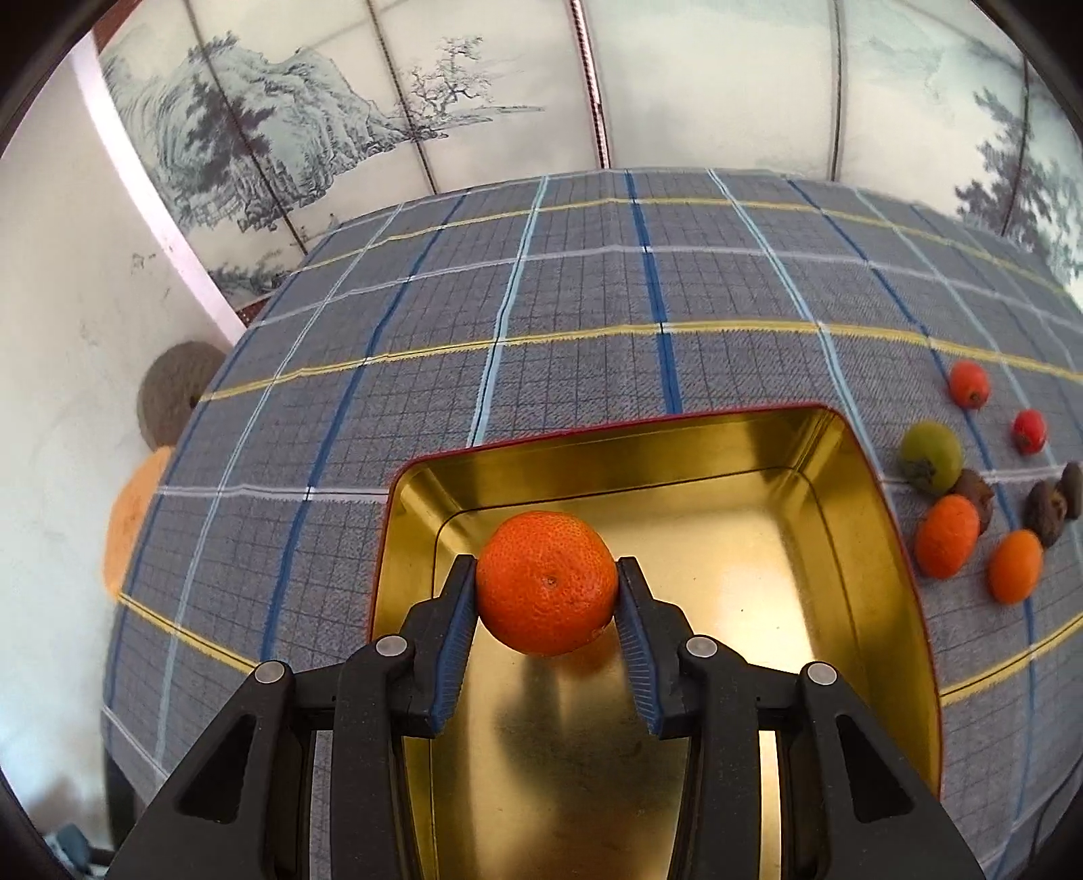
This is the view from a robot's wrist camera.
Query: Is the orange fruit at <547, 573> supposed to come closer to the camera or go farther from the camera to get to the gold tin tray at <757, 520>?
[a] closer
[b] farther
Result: b
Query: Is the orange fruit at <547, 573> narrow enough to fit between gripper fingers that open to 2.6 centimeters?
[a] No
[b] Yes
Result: a
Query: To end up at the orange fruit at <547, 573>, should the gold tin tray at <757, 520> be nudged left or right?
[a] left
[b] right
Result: a
